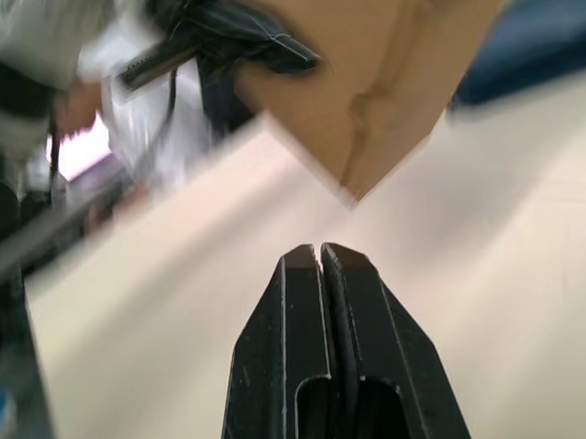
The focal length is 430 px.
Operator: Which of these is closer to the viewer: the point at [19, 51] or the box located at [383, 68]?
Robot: box located at [383, 68]
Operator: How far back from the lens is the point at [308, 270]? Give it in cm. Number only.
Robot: 8.0
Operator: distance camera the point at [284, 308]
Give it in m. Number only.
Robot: 0.070
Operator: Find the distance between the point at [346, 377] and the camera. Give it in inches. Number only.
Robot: 2.5
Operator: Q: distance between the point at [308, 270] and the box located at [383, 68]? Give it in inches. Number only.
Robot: 4.1
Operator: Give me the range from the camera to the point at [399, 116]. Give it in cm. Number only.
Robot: 17.3
